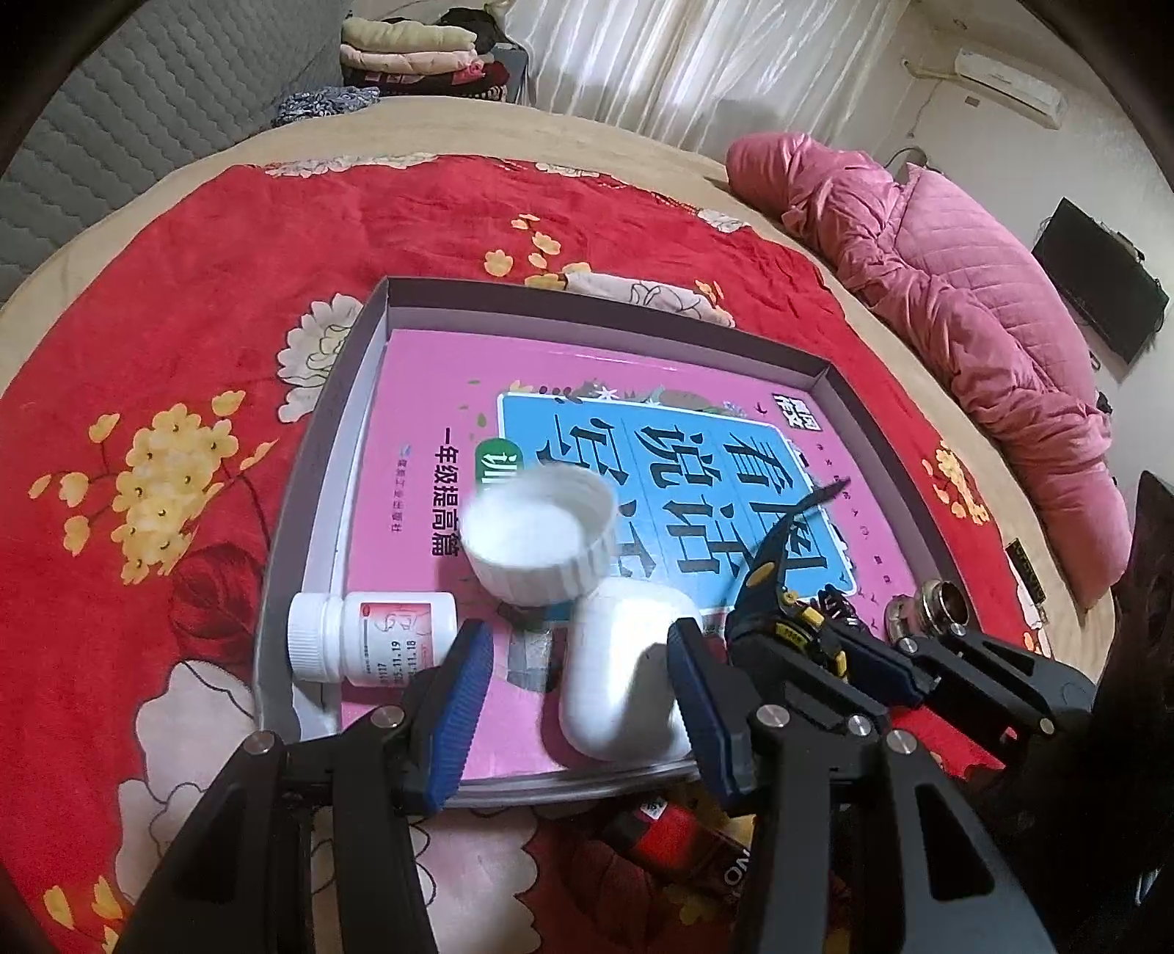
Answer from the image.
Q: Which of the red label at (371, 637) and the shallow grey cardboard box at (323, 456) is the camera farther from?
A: shallow grey cardboard box
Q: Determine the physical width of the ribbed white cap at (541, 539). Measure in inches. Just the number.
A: 1.8
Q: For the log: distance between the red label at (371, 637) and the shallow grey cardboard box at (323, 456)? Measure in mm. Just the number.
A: 73
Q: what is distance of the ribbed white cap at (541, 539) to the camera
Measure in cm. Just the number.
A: 13.4
